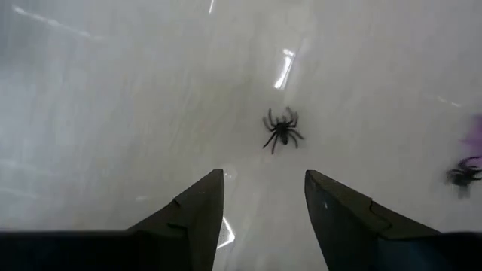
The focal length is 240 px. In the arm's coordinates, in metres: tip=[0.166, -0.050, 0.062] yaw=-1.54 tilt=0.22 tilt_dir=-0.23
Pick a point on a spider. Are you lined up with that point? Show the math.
Spider: pixel (281, 129)
Where the gripper would land: (251, 150)
Offset right in the picture ≈ 0.021 m
Offset up in the picture ≈ 0.015 m
Picture right, in the arm's axes = (cos(yaw), sin(yaw)) = (cos(-1.54), sin(-1.54)) = (0.031, -1.000)
Picture up, in the arm's axes = (-sin(yaw), cos(yaw)) = (1.000, 0.031)
Move = offset right × picture right + offset up × picture up = 0.021 × (0.031, -1.000) + 0.015 × (1.000, 0.031) = (0.016, -0.021) m
Target = tip + move = (0.166, -0.050) + (0.016, -0.021) = (0.182, -0.071) m
Length of the move = √(0.016² + (-0.021)²) = 0.026 m
Lined up (within 0.02 m)? 0.026 ≥ 0.02, so no
